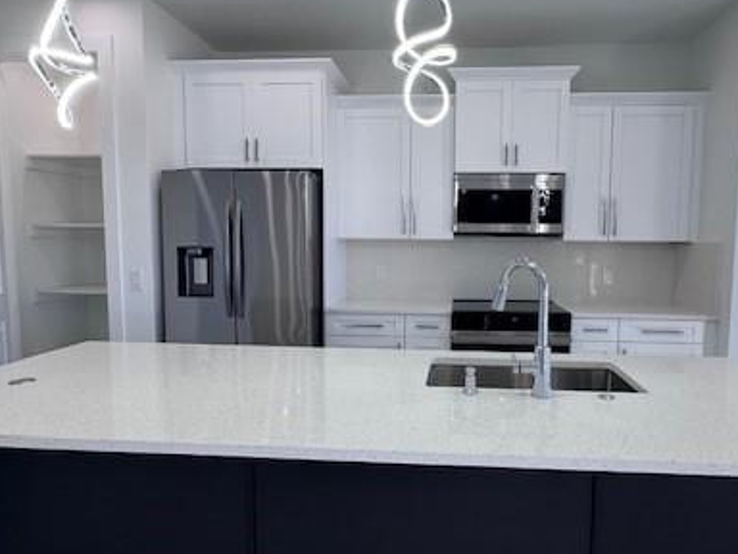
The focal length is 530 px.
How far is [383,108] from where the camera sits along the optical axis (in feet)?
12.3

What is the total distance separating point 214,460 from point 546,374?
1.01 m

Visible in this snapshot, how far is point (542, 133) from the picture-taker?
348 centimetres

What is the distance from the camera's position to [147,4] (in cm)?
338

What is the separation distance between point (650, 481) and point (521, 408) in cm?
39

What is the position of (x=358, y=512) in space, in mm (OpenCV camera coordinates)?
(-21, 674, 1532)

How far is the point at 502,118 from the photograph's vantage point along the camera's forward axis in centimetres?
352

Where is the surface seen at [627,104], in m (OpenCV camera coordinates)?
(1.76, -1.16, 3.44)

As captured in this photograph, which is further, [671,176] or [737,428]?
[671,176]

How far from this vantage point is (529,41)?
3.79 m

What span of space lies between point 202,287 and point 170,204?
542mm

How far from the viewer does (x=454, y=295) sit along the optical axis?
4101 mm

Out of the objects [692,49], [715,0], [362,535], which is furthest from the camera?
[692,49]

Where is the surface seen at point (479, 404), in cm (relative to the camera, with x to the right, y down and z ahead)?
(33, 37, 151)

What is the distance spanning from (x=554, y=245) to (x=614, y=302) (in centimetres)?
62

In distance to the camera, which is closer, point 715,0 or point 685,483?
point 685,483

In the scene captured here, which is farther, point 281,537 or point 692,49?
point 692,49

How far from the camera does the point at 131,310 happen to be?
3.52 meters

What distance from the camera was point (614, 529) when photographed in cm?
139

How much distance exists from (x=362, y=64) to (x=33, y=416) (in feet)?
11.3

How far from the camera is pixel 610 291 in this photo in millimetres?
3905

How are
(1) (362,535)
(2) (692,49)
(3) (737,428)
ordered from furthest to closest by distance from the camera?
(2) (692,49) > (1) (362,535) > (3) (737,428)

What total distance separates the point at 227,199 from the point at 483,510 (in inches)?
98.7
